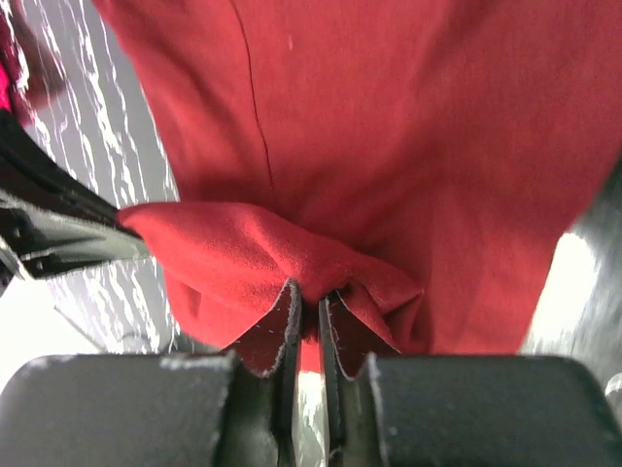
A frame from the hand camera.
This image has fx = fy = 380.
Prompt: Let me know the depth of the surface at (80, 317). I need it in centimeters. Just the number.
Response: 65.5

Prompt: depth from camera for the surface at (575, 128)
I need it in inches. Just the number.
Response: 5.4

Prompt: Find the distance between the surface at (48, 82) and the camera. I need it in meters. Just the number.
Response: 0.383

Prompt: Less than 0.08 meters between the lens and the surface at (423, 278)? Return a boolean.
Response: False

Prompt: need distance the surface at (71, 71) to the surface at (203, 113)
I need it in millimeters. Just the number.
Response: 214

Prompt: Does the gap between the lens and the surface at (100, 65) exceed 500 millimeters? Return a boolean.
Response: False

